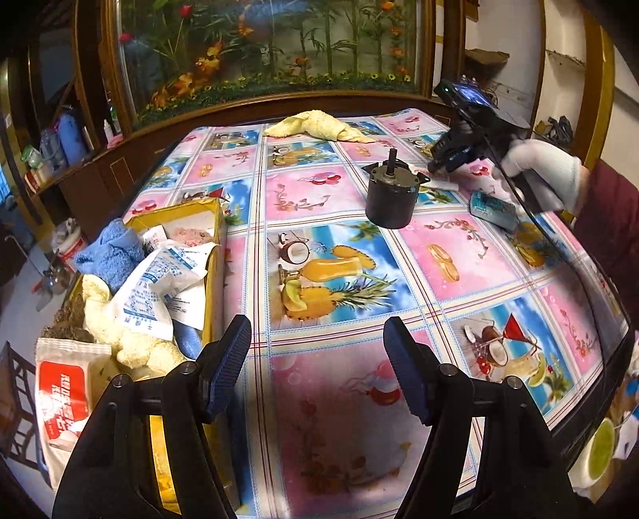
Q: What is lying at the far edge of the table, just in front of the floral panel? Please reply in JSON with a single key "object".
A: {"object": "crumpled yellow cloth"}
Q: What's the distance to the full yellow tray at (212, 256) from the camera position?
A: 186 millimetres
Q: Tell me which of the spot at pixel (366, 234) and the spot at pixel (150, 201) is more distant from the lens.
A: the spot at pixel (150, 201)
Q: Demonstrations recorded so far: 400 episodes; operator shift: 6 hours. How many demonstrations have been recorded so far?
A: 400 episodes
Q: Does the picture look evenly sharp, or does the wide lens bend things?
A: Fairly sharp, with wide-angle distortion
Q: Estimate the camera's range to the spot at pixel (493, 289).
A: 206 millimetres
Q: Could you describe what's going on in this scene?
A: A table covered with a patchwork-style cloth printed with fruit and drinks fills most of the view, with a black cylindrical object and a yellow cloth lying on it. A crowded yellow container holds cloths and packets on the left, while a gloved person on the right holds a black device with a cable. Behind the table is a wooden-framed panel decorated with flowers and plants.
